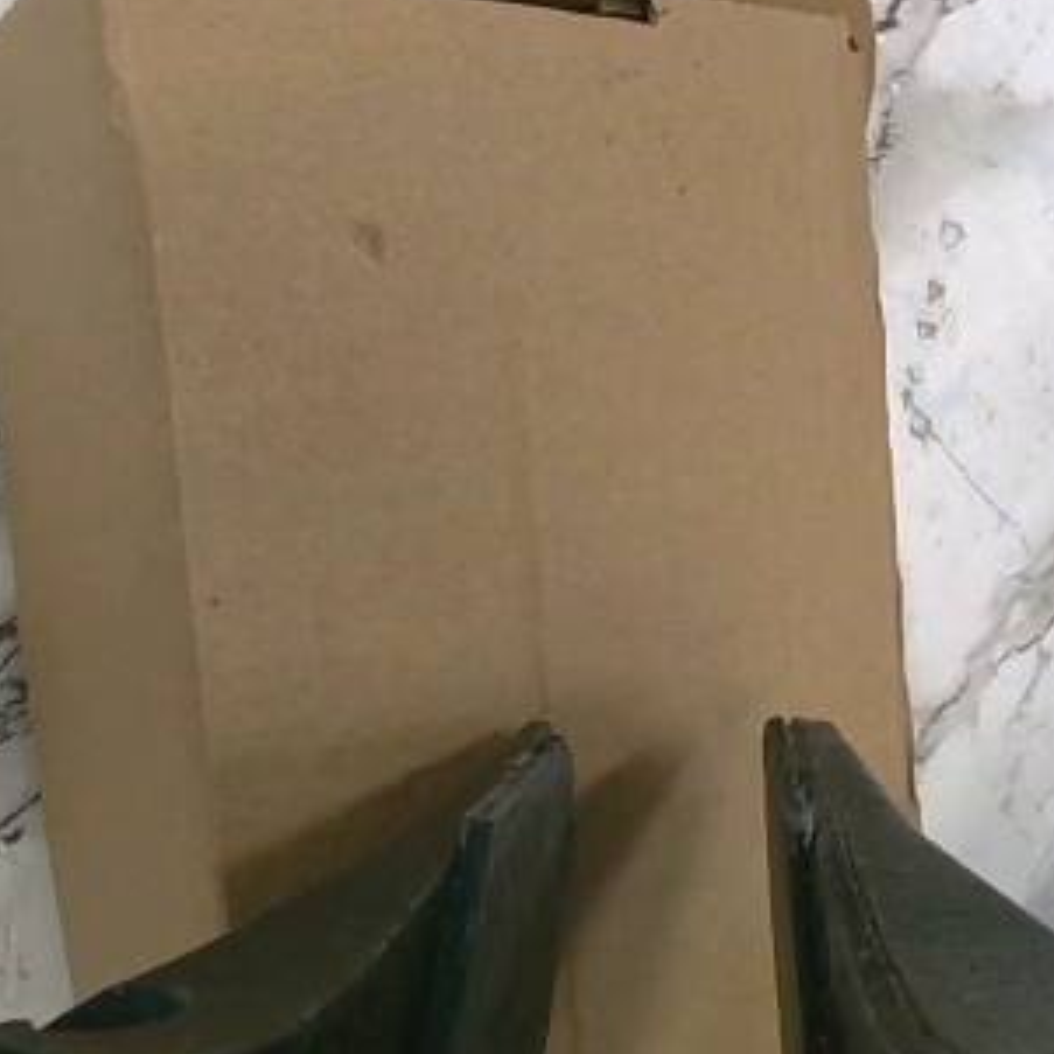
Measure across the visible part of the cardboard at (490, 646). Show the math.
Real span ~ 10.6 cm
Edge pixels: (28, 670), (899, 625)
Span in pixels = sqrt((899 - 28)**2 + (670 - 625)**2) = 872 px
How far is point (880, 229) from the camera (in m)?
0.247
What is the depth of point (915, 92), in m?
0.252
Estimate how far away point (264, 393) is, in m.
0.130
